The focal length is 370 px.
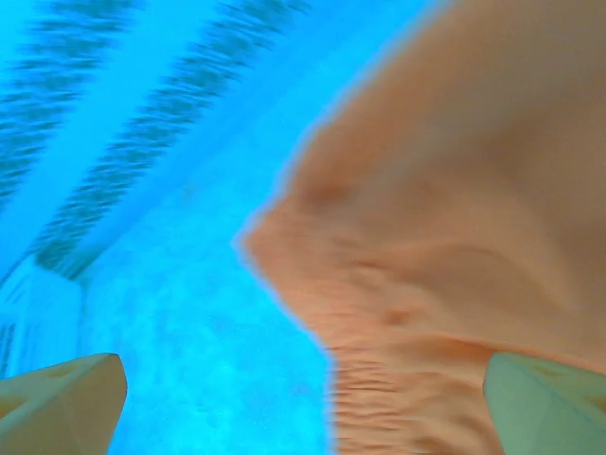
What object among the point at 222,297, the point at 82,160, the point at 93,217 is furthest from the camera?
the point at 93,217

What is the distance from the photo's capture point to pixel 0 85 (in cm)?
43.6

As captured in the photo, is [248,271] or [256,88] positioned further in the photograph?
[256,88]

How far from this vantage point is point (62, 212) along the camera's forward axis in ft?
2.102

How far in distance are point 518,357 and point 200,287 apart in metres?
0.430

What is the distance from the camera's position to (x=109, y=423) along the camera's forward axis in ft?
0.285

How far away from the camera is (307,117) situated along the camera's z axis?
1.393ft

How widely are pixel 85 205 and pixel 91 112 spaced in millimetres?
208

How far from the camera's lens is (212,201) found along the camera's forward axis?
50.9cm

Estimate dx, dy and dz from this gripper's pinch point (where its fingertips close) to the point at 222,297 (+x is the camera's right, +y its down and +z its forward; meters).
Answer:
(-0.095, 0.042, 0.344)

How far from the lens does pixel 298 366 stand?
1.107ft

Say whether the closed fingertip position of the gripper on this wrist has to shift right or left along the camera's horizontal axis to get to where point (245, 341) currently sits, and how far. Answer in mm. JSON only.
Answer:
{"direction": "left", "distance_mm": 61}

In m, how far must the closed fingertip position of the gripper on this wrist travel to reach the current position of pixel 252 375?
0.303

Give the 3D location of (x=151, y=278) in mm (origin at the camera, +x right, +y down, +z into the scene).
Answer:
(-232, 71, 567)

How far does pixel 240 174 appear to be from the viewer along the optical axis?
1.582 feet

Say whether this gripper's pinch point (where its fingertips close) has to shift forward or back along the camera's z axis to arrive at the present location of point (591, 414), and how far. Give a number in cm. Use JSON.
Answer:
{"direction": "back", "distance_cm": 3.0}

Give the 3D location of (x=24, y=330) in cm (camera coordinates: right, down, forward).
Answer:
(-45.2, 16.0, 59.6)

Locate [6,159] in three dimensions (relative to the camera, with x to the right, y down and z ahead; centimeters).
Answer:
(-42.4, -10.2, 52.5)

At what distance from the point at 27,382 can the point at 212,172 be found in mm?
476

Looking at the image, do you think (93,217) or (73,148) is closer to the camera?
(73,148)

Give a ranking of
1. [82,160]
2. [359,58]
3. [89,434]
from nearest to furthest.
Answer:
1. [89,434]
2. [359,58]
3. [82,160]

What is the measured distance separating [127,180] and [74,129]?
0.389 ft

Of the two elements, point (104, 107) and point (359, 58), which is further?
point (104, 107)

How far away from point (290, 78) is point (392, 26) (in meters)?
0.142

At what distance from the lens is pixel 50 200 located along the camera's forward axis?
0.611m

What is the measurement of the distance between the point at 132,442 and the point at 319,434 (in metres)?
0.315

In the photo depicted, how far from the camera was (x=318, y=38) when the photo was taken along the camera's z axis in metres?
0.444
